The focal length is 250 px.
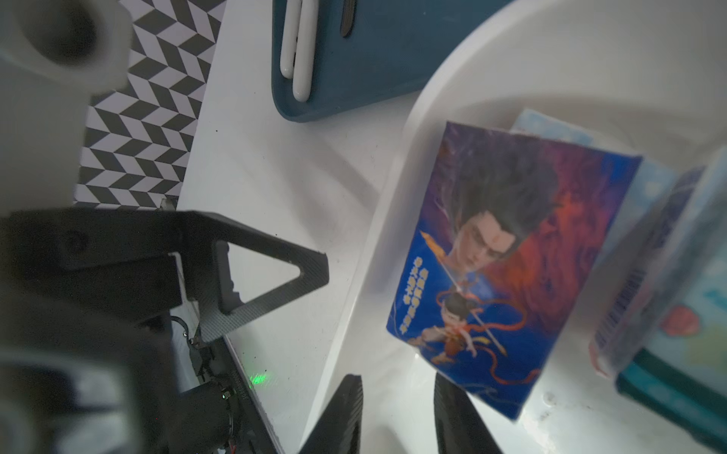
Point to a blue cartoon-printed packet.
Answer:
[511,255]

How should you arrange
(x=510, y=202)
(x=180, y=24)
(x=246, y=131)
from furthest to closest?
(x=180, y=24) > (x=246, y=131) > (x=510, y=202)

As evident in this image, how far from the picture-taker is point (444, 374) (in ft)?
0.277

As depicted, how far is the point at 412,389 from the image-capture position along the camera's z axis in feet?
0.497

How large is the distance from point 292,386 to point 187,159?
1.288ft

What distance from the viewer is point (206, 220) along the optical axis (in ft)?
0.424

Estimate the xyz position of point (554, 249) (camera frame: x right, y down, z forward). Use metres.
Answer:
(0.049, 0.004, 0.070)

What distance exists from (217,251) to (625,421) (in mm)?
195

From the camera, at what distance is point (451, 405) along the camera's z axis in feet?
0.229

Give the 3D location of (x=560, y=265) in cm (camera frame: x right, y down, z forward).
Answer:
(5.0, 0.8, 6.9)

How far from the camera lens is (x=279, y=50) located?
22.1cm

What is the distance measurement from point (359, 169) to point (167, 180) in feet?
1.369

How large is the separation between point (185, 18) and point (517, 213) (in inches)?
17.42

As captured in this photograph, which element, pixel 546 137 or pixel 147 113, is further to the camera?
pixel 147 113

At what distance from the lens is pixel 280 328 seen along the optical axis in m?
0.234

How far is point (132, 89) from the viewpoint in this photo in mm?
336

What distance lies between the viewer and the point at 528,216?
2.84 inches

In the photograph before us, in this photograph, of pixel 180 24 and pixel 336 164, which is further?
pixel 180 24
